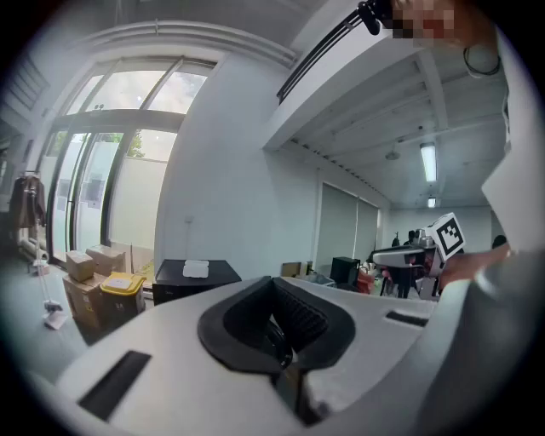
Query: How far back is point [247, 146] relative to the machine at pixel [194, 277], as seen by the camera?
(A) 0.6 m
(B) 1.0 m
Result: B
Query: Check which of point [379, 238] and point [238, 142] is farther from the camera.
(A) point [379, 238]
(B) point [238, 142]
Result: A
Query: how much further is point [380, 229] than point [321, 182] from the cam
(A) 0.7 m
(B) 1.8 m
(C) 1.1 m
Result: B
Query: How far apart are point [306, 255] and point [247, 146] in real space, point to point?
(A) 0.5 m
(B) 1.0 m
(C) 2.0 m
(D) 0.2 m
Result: C
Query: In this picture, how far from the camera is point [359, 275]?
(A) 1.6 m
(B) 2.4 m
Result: B
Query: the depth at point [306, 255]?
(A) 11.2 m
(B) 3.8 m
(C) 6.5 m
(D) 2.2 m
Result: D
